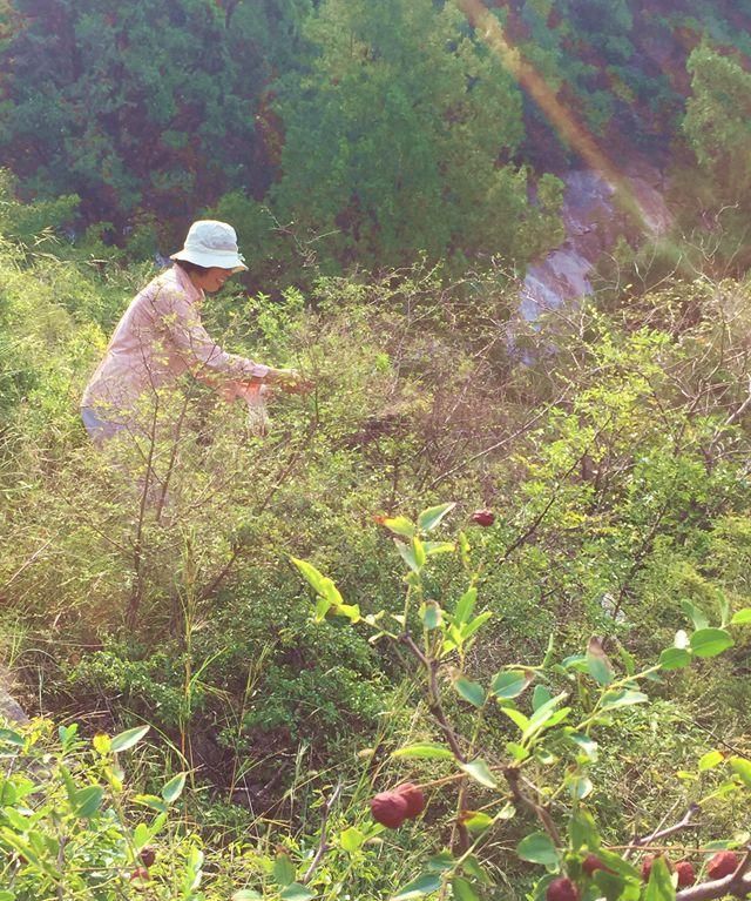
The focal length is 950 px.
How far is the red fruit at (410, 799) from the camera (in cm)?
110.4
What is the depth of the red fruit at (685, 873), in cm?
121.4
